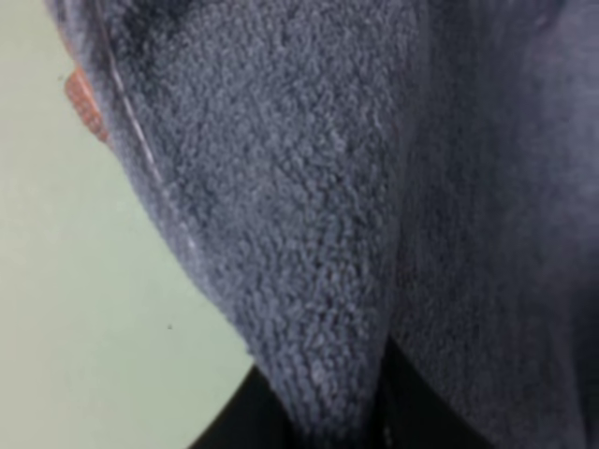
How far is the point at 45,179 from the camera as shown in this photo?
232mm

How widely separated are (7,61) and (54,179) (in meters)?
0.05

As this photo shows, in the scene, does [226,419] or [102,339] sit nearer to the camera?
[226,419]

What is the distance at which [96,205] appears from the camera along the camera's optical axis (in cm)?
23.0

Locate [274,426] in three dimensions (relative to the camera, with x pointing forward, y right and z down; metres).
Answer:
(0.084, -0.004, 0.029)

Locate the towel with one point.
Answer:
(309, 187)

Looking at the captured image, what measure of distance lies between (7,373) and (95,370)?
0.130 feet

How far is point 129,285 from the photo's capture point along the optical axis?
0.23 metres

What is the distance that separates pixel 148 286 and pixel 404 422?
0.537 ft

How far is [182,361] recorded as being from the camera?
22.8 cm

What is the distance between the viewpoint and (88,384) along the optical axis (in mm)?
235

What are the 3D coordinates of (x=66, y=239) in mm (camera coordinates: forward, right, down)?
(233, -97, 5)

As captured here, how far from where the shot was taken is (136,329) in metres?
0.23

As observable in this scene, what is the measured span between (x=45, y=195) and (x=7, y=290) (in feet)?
0.14

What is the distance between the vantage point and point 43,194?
0.23 m

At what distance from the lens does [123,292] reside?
231 millimetres

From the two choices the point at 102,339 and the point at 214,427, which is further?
the point at 102,339
